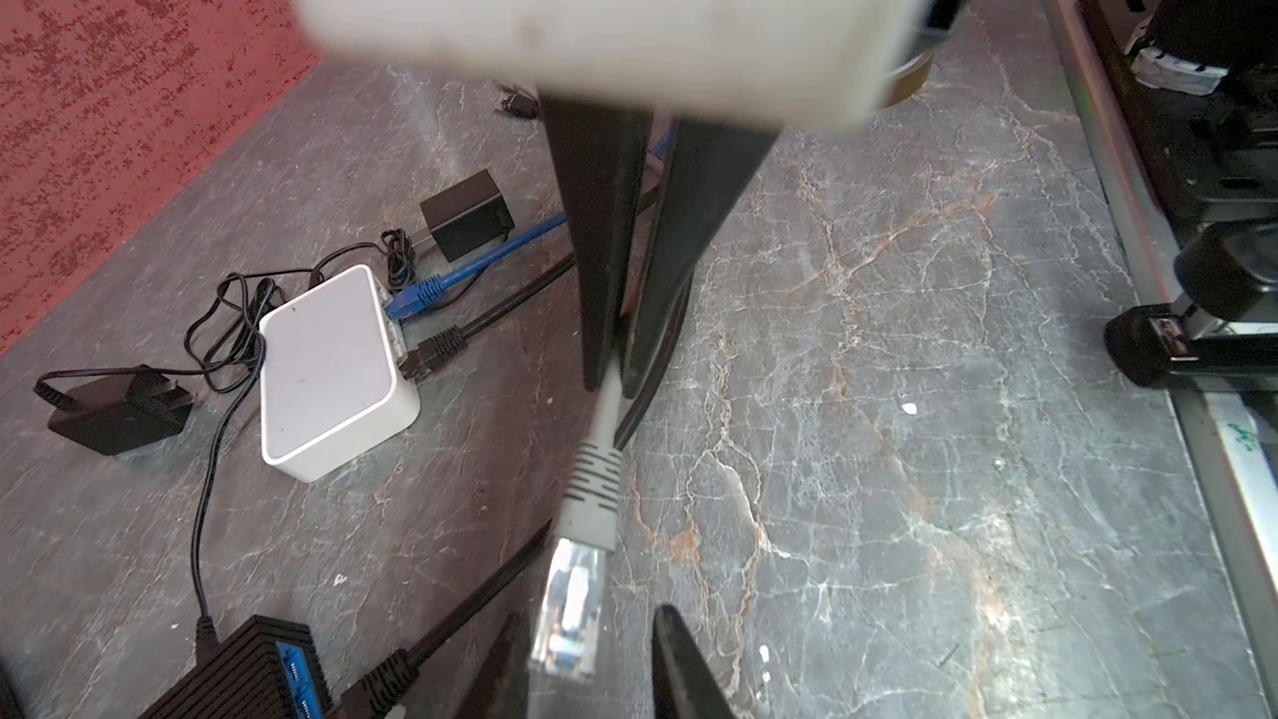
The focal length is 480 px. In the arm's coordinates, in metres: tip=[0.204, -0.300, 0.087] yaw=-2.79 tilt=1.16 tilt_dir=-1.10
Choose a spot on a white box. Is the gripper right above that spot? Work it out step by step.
White box: pixel (337, 401)
Where the gripper would land: (586, 638)
Gap right in the picture ≈ -0.136 m
Gap up in the picture ≈ 0.112 m
Picture right, in the arm's axes = (cos(yaw), sin(yaw)) = (cos(-2.79), sin(-2.79)) = (-0.939, -0.344)
Picture up, in the arm's axes = (-sin(yaw), cos(yaw)) = (0.344, -0.939)
Move = gap right × picture right + gap up × picture up = -0.136 × (-0.939, -0.344) + 0.112 × (0.344, -0.939) = (0.166, -0.058) m
Target = tip + move = (0.204, -0.300) + (0.166, -0.058) = (0.370, -0.358) m
Length of the move = √(0.166² + (-0.058)²) = 0.176 m
Lined up (within 0.02 m)? 0.176 ≥ 0.02, so no
